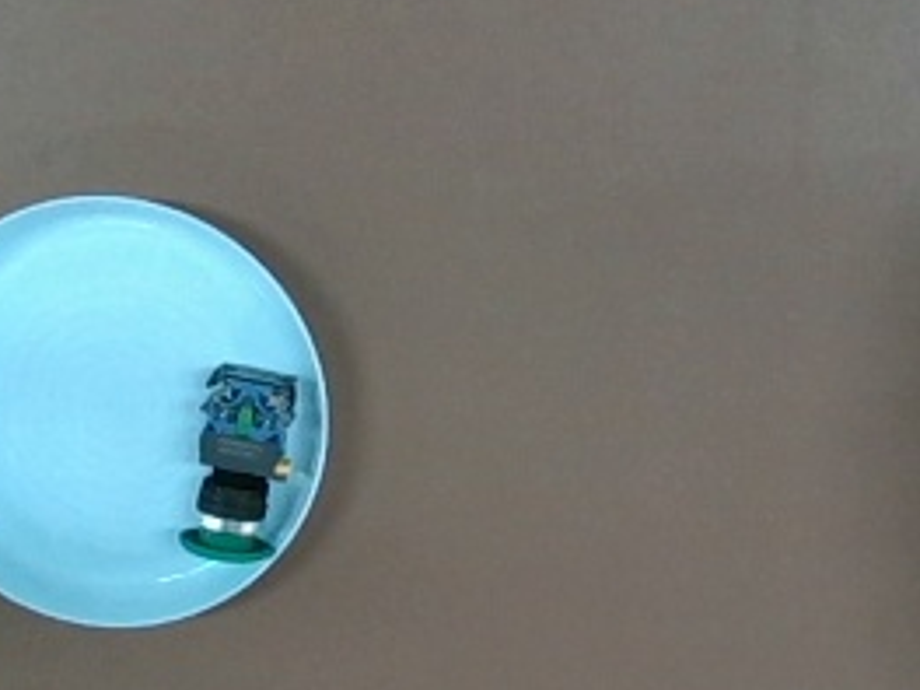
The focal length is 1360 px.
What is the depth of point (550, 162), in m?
0.561
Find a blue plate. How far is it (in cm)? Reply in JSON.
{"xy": [68, 337], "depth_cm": 57.5}
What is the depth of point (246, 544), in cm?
56.4
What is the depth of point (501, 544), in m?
0.588
